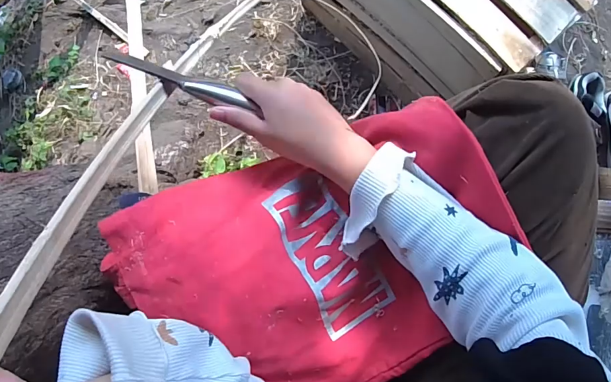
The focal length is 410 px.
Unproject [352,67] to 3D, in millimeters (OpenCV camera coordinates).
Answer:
(133, -320, 1050)

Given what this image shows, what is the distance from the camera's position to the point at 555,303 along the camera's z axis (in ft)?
0.94

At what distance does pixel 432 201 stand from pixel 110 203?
435mm

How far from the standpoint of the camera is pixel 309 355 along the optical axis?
1.301 feet

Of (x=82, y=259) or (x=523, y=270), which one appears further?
(x=82, y=259)

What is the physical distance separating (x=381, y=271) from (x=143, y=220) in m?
0.25

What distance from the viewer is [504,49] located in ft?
1.82

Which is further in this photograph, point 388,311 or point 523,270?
point 388,311

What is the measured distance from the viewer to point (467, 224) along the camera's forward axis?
335mm

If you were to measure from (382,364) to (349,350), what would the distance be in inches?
1.63

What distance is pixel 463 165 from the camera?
0.35 metres

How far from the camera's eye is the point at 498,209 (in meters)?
0.34

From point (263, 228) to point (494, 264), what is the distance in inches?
8.52

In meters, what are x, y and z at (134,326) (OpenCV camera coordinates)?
(-0.111, 0.089, 0.246)

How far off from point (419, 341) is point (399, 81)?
0.69 metres

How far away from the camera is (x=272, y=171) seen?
1.463 ft

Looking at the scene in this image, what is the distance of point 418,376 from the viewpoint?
39.8 centimetres

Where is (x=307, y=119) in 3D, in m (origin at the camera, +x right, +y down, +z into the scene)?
(0.004, -0.066, 0.384)

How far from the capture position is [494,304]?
0.30 m

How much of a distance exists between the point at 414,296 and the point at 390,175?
14.1 centimetres
